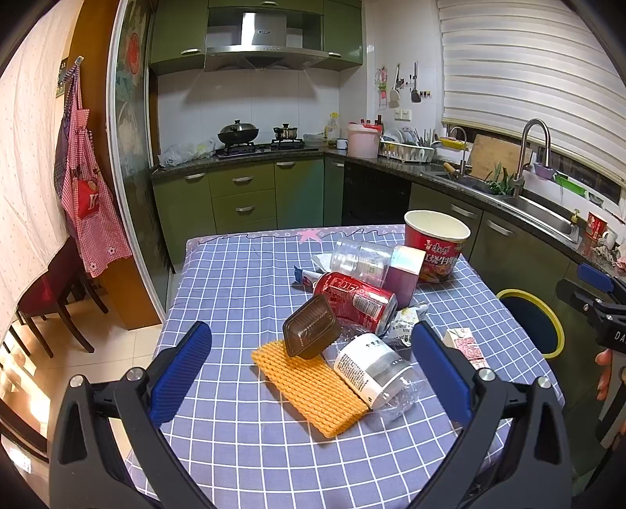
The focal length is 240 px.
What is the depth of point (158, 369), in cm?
6.8
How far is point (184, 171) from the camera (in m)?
1.330
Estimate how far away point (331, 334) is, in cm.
25.1
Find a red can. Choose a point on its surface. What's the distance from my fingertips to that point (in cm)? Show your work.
Where the fingertips would meet: pixel (309, 320), depth ≈ 13.1 cm
Red can: pixel (355, 301), depth ≈ 29.9 cm
Ahead = object depth - fingertip depth = 29.9 - 13.1 = 16.8 cm
Right of the fingertips ≈ 5.7 cm
Down from the fingertips ≈ 2.1 cm
Straight-line distance = √(ahead² + right² + down²) = √(16.8² + 5.7² + 2.1²) = 17.9 cm
